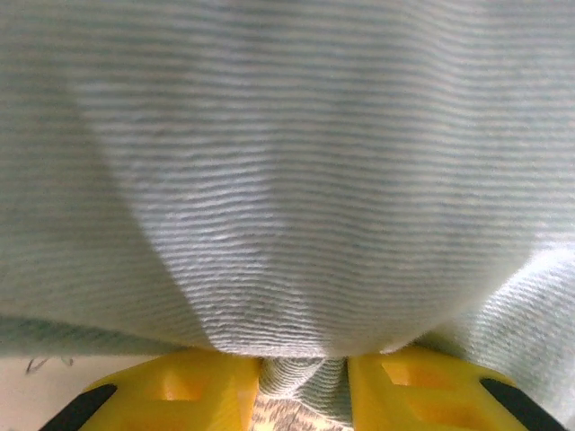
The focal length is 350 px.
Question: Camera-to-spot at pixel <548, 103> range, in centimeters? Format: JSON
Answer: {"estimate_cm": 6.7}

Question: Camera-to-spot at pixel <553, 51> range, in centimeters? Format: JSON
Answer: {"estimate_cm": 6.4}

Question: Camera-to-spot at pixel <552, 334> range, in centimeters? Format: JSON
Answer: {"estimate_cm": 8.7}

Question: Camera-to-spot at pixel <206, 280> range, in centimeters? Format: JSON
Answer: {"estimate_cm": 7.3}

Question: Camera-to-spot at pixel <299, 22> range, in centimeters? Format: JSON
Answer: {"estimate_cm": 5.6}

